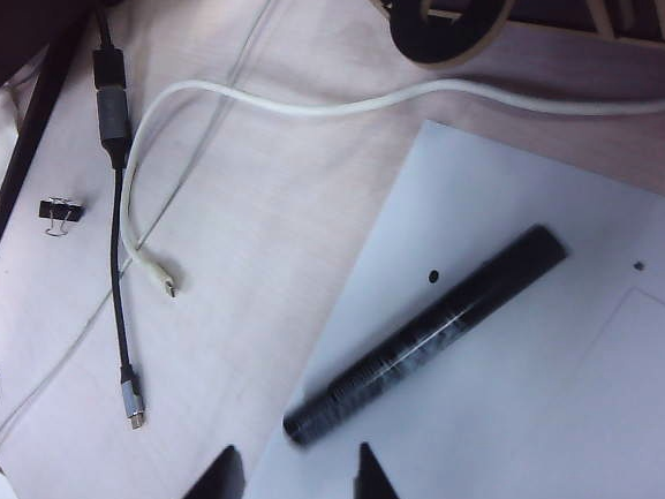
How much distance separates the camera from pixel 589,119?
Depth: 19.2 cm.
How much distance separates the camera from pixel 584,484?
Depth: 17.2 cm.
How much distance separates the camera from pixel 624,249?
Depth: 17.7 cm.
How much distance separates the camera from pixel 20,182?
Depth: 47.0 cm.
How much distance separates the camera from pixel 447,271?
Depth: 21.5 cm.
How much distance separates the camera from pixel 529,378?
Depth: 18.8 cm.
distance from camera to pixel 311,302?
25.4 cm.
